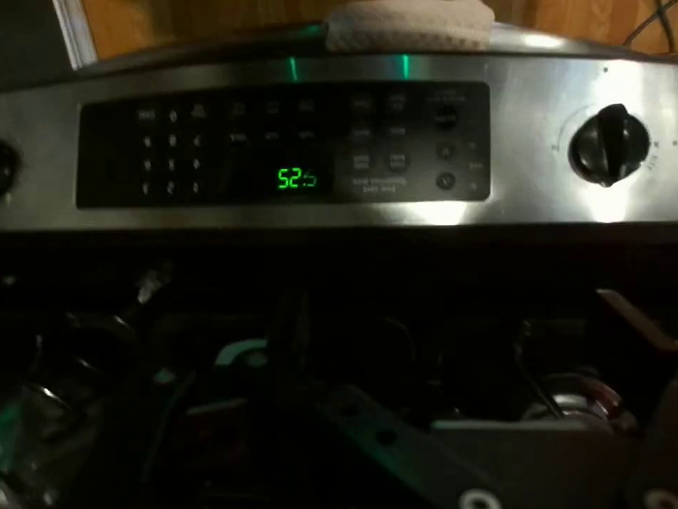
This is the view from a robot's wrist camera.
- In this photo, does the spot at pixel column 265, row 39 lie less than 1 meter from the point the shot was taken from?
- yes
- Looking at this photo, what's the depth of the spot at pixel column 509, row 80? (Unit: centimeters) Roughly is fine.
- Around 34 centimeters.
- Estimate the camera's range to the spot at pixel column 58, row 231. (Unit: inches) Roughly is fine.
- Somewhere near 14 inches.
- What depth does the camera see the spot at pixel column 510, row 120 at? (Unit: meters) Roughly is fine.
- I'd say 0.34 meters.
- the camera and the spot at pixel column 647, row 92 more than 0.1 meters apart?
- yes
